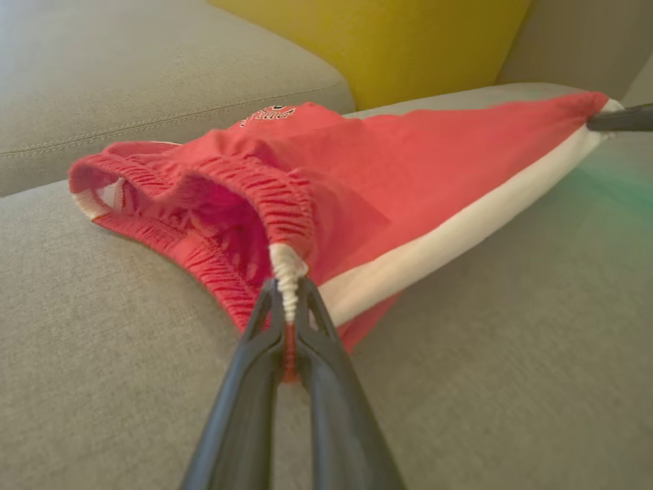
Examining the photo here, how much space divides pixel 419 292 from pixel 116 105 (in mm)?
405

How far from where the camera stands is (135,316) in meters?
0.145

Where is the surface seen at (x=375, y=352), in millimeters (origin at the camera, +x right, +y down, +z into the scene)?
(22, 48, 148)

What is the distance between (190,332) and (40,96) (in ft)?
1.349

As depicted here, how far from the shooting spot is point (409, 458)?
121mm

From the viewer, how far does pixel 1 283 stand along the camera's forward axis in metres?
0.149

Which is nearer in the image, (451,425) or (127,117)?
(451,425)

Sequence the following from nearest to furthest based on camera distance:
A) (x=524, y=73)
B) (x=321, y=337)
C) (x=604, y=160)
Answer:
(x=321, y=337) → (x=604, y=160) → (x=524, y=73)

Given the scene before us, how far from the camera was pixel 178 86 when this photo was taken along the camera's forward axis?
0.419 metres

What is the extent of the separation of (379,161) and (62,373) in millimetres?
212

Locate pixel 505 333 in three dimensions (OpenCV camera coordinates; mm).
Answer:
(85, 43, 166)

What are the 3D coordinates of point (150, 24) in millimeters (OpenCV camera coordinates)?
(-311, -394, 562)

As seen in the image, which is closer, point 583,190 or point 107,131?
point 583,190

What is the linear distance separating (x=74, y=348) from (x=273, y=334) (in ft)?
0.362

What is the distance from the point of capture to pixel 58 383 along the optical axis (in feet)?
0.387

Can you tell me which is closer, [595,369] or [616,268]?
[595,369]

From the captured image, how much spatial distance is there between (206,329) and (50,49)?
57.0 centimetres

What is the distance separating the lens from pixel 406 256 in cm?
14.4

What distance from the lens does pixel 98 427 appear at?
109mm

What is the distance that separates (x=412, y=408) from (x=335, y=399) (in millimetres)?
83

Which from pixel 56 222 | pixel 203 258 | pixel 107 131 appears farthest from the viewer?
pixel 107 131

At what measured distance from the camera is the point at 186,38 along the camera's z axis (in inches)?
20.24

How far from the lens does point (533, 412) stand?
14.1 cm
